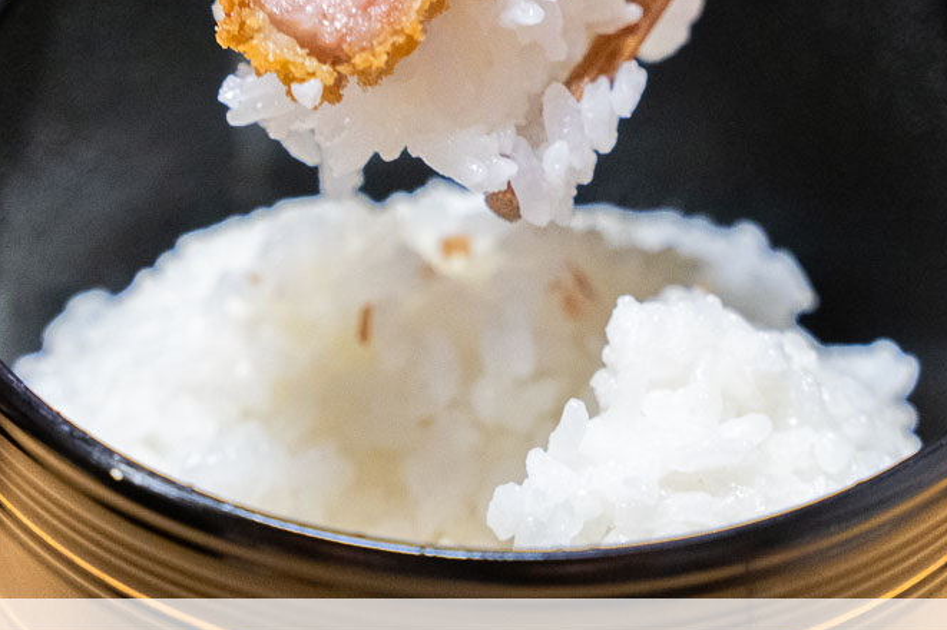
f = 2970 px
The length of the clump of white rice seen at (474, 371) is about 9.6 centimetres.
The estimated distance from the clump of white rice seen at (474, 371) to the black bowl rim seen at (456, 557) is 6.6 centimetres.
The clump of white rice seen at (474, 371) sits 32.6 centimetres from the camera.
